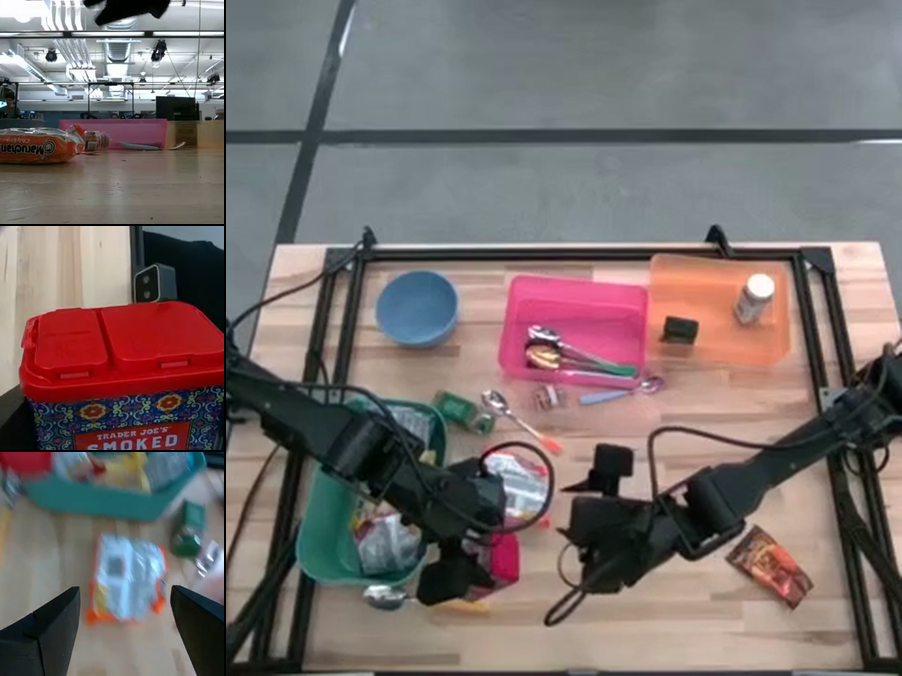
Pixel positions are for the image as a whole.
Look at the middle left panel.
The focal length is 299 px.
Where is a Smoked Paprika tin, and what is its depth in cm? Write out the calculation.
Pixel: (128, 398)
Opposite edges: (28, 399), (223, 399)
Span in pixels = 223 − 28 = 195 px
Actual span ≈ 5.6 cm
Depth = focal length × actual span / span in pixels = 299 × 5.6 / 195 = 8.6 cm
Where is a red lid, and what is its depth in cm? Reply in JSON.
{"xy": [126, 344], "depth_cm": 8.6}
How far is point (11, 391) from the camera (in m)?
0.09
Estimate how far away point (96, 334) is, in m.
0.09
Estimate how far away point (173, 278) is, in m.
0.33
